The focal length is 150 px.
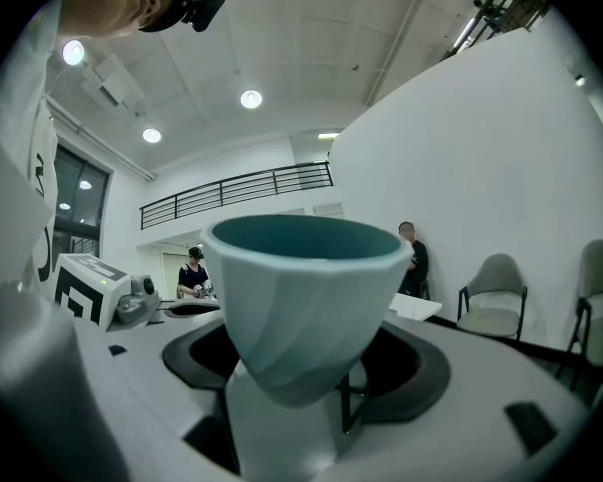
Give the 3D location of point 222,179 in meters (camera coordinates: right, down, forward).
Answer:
(-2.324, -1.812, 3.950)

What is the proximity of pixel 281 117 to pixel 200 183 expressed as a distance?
3292mm

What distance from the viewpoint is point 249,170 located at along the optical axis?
4018 millimetres

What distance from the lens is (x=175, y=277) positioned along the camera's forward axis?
15.925 ft

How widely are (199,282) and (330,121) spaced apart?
5552 mm

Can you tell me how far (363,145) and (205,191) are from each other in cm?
416.7

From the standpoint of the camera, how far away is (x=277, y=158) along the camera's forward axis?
411.5 centimetres

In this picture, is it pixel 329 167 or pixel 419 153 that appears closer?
pixel 419 153

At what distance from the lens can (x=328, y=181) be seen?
400.4 cm

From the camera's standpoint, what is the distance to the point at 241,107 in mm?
3627

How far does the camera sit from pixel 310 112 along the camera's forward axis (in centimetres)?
406.1

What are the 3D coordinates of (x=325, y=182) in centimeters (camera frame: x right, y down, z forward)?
(67.0, -162.6, 400.5)

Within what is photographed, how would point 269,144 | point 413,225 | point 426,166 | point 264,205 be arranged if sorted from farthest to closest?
point 269,144, point 264,205, point 413,225, point 426,166

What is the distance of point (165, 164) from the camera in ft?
12.36

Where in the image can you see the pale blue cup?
(300,288)

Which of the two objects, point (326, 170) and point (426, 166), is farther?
point (326, 170)

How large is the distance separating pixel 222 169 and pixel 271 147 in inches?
65.11

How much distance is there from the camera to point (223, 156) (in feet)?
13.43
